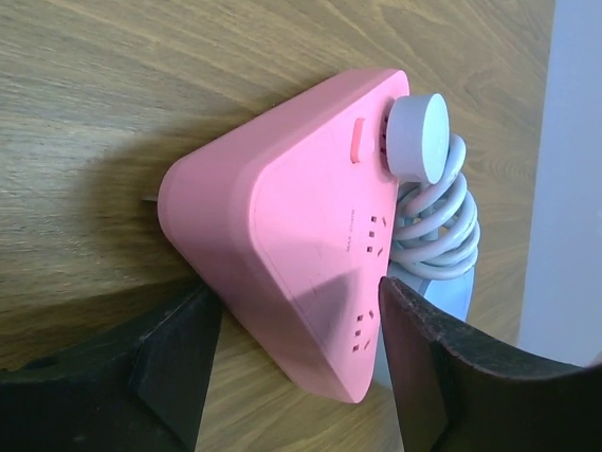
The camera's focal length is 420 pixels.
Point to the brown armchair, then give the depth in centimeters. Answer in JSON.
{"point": null, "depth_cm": null}
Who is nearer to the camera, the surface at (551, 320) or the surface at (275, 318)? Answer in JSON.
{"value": "surface at (275, 318)"}
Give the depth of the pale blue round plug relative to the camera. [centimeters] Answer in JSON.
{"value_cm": 14.9}
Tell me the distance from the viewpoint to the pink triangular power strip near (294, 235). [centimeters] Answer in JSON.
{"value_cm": 11.8}
